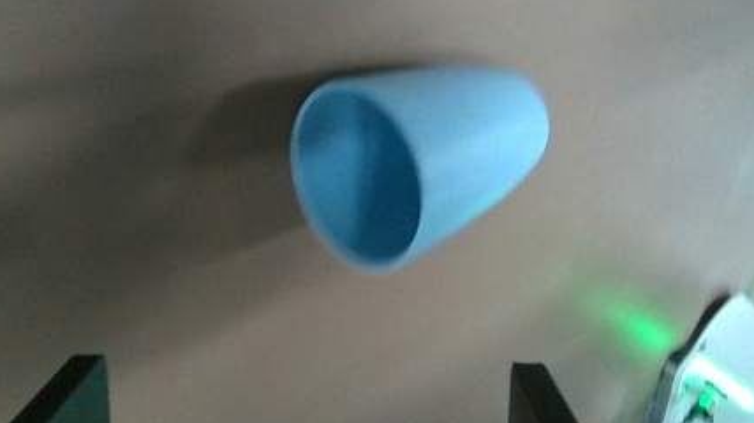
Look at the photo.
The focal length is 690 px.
fingertips → the light blue cup at <471, 147>: 0.128m
